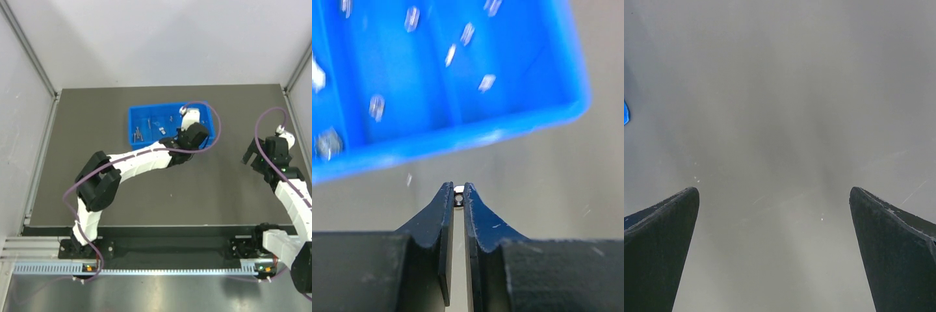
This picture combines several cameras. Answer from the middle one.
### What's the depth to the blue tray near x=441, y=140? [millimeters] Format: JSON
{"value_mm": 168}

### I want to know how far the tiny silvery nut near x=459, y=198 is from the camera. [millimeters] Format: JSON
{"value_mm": 118}

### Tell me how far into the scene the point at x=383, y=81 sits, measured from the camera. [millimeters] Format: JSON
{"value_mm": 245}

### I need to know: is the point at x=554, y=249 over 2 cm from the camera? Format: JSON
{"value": true}

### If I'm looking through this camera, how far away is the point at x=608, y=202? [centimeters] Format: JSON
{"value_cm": 27.3}

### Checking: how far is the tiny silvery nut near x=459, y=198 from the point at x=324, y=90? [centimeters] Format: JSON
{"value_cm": 19.6}

